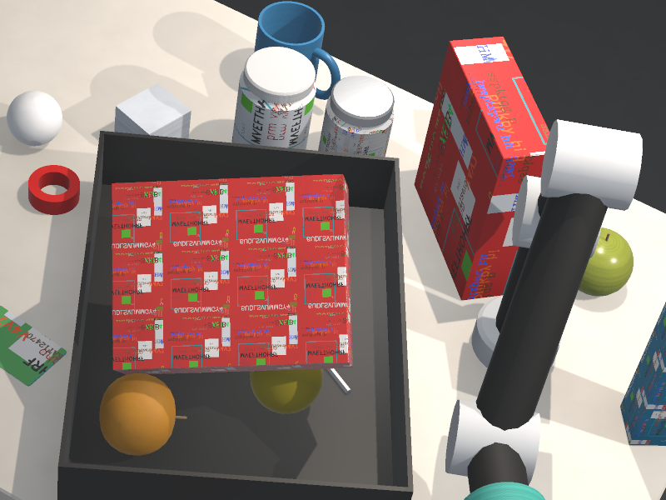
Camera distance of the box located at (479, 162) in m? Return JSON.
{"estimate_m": 1.59}

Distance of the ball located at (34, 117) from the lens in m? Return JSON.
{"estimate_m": 1.70}

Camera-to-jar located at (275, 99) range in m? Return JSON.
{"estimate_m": 1.67}

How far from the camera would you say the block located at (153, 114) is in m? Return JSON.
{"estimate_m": 1.73}

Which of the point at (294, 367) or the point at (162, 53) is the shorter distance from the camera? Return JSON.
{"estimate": "point at (294, 367)"}

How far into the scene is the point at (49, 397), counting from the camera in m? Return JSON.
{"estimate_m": 1.53}

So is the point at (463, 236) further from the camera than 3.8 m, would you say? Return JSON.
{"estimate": false}

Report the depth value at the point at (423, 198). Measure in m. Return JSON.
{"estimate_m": 1.76}

